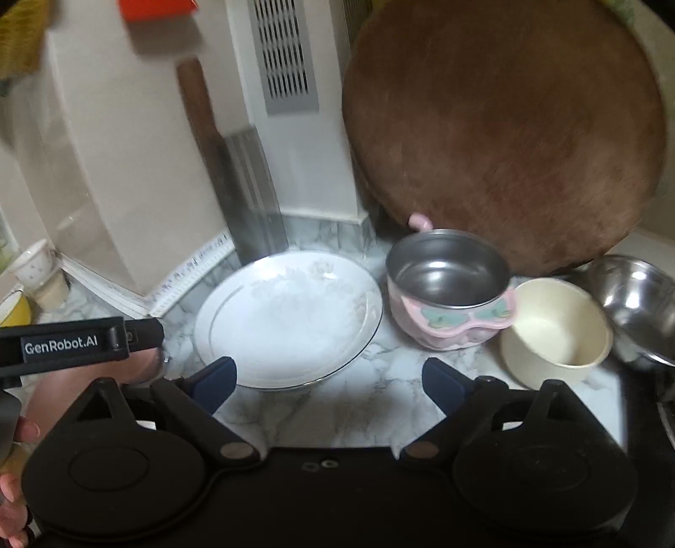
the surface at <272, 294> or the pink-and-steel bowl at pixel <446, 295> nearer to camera the pink-and-steel bowl at pixel <446, 295>
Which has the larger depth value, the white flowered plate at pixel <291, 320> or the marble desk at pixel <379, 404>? the white flowered plate
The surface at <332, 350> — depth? 32 centimeters
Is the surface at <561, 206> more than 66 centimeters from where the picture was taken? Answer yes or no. no
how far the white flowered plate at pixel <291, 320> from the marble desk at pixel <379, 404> 15 centimeters
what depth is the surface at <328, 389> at 29 centimeters
